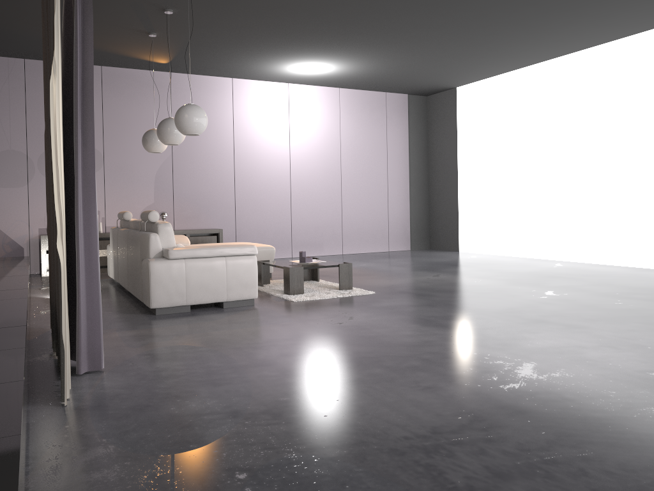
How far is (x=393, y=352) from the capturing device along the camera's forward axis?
3290 millimetres

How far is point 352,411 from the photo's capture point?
2.35m

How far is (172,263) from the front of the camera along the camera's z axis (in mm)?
4642

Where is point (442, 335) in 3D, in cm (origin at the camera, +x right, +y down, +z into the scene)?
(76, 77, 369)

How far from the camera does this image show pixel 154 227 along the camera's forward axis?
16.2 feet

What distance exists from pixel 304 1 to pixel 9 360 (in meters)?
4.79

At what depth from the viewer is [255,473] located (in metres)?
1.82

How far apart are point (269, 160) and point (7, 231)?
4.02m

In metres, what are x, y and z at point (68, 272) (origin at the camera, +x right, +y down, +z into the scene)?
(-1.51, 0.32, 3.30)

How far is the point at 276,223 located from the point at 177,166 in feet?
6.25

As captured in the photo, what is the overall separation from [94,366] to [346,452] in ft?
5.40

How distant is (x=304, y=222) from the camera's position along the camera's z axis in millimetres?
9867

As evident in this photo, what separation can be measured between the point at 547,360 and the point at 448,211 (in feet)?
25.3

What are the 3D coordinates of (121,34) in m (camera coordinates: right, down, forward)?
(-2.49, -2.22, 6.85)

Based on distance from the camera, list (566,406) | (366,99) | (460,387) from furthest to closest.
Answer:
1. (366,99)
2. (460,387)
3. (566,406)

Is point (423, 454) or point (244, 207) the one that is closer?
point (423, 454)

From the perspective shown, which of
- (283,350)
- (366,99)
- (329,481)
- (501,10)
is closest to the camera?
(329,481)

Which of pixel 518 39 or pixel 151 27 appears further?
pixel 518 39

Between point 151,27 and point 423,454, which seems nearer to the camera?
point 423,454

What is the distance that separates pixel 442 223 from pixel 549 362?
7859mm

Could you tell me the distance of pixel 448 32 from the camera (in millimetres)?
7057

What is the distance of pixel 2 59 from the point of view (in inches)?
305

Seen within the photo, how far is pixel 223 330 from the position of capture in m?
3.99
